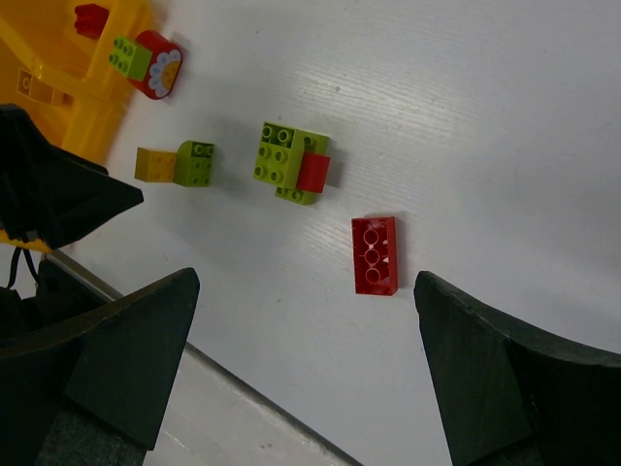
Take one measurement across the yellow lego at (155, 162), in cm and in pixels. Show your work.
Physical span ≈ 3.0 cm
Edge pixels: (153, 182), (157, 151)
Apparent span = √((157 − 153)² + (182 − 151)²) = 31 px
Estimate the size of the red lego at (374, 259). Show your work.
Physical span ≈ 6.3 cm
Edge pixels: (373, 217), (376, 294)
Apparent span = √((376 − 373)² + (294 − 217)²) = 77 px
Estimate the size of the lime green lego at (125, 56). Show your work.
Physical span ≈ 3.6 cm
Edge pixels: (112, 52), (148, 64)
Apparent span = √((148 − 112)² + (64 − 52)²) = 38 px
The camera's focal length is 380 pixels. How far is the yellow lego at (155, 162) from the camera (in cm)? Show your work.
Distance from the camera = focal length × physical span / apparent span = 380 × 3.0 / 31 = 36.8 cm
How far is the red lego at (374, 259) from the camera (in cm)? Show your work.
Distance from the camera = focal length × physical span / apparent span = 380 × 6.3 / 77 = 31.1 cm
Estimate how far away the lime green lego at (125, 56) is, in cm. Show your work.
Distance from the camera = focal length × physical span / apparent span = 380 × 3.6 / 38 = 36.0 cm
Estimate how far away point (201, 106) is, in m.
0.407
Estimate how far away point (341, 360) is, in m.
0.360
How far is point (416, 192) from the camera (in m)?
0.311
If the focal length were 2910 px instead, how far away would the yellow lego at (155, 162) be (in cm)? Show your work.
Distance from the camera = focal length × physical span / apparent span = 2910 × 3.0 / 31 = 281.6 cm
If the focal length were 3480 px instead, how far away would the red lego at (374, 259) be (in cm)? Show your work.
Distance from the camera = focal length × physical span / apparent span = 3480 × 6.3 / 77 = 284.7 cm
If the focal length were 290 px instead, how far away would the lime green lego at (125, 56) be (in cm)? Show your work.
Distance from the camera = focal length × physical span / apparent span = 290 × 3.6 / 38 = 27.5 cm
